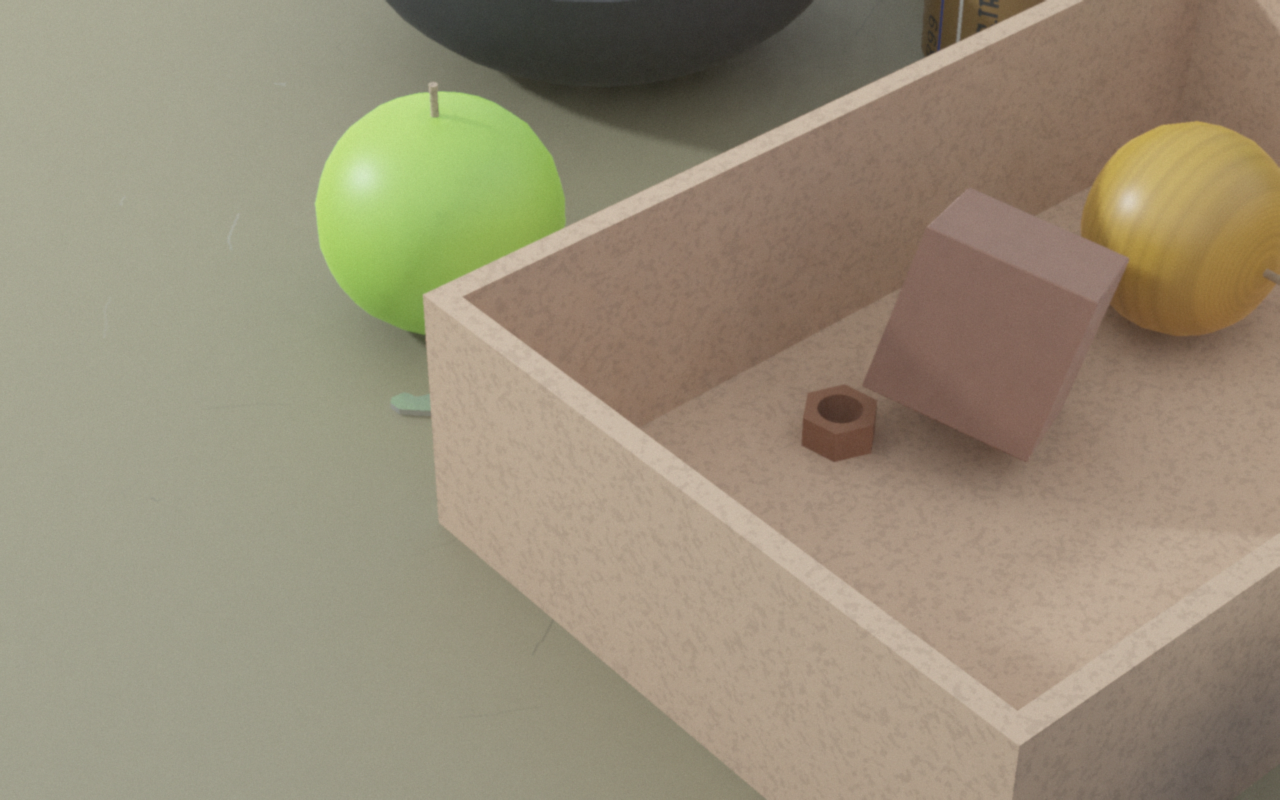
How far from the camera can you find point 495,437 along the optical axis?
60.9 cm

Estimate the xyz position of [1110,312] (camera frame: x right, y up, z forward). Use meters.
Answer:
(0.139, 0.026, 0.723)

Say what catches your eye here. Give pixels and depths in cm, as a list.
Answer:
- nut (839,423): 66.7 cm

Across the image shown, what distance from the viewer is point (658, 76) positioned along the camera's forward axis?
31.41 inches

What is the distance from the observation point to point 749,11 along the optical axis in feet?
2.543

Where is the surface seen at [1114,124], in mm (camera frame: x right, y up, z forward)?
(148, 86, 767)

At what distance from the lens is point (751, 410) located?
0.687 meters

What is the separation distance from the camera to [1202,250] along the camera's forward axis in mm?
674

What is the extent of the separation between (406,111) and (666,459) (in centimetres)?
18.0

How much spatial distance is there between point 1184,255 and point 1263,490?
0.068m

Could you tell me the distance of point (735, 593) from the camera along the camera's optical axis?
0.550 metres

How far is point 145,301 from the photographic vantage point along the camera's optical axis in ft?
2.407

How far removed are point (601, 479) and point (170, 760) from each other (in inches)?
4.89

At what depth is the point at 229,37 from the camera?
0.855 m

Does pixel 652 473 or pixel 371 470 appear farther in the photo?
pixel 371 470

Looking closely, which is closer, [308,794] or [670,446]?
[308,794]

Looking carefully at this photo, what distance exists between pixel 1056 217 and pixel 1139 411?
9.7 centimetres

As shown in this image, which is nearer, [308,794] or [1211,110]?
[308,794]
